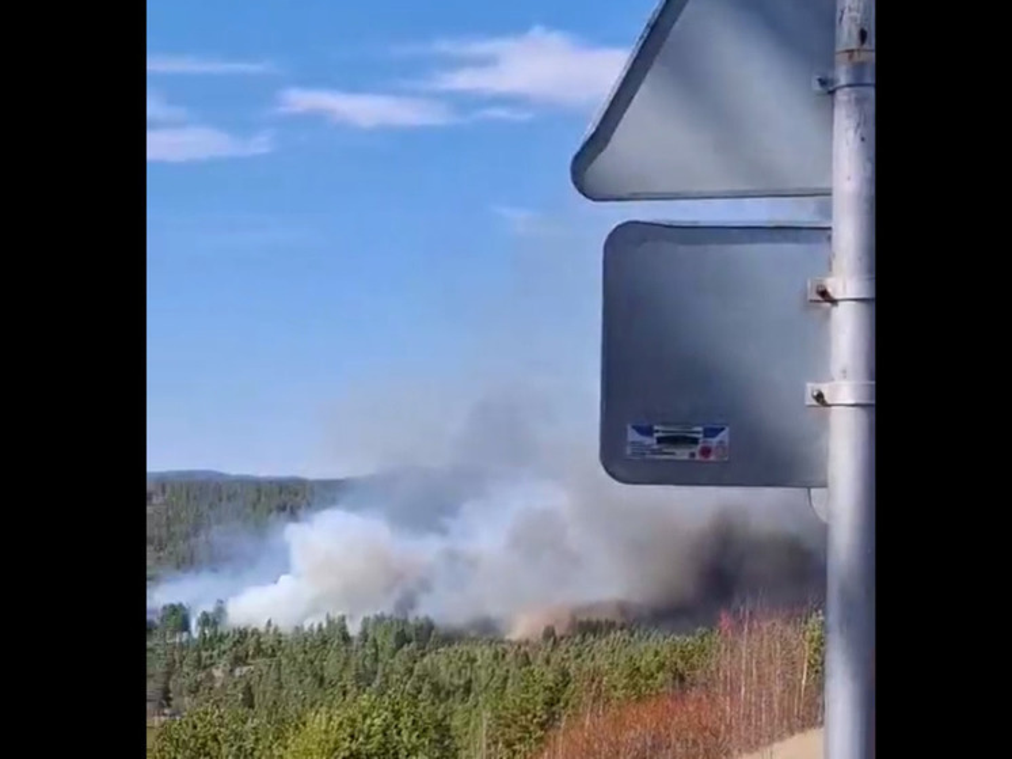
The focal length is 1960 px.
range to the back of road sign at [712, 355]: 263.4 centimeters
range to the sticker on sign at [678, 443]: 264.1 centimeters
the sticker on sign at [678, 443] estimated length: 14.1 centimeters
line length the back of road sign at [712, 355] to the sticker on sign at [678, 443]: 12.7 centimeters
